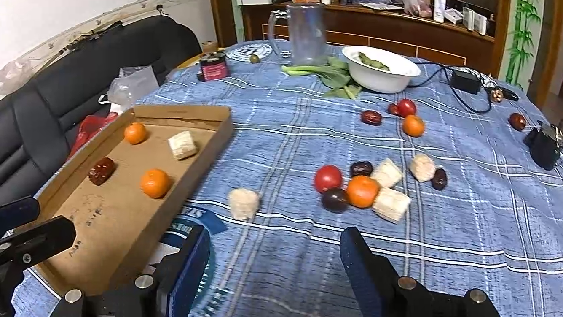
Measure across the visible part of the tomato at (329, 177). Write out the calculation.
Actual span ≈ 3.1 cm
Edge pixels: (313, 183), (341, 173)
Span in pixels = sqrt((341 - 313)^2 + (183 - 173)^2) = 30 px
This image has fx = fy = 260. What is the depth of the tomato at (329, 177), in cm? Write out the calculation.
Distance from the camera = focal length * actual span / span in pixels = 260 * 3.1 / 30 = 26.9 cm
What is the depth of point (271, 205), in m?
0.26
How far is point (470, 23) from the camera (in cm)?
61.9
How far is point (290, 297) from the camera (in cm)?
18.3
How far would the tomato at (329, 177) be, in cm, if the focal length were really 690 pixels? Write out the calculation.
Distance from the camera = focal length * actual span / span in pixels = 690 * 3.1 / 30 = 71.3 cm
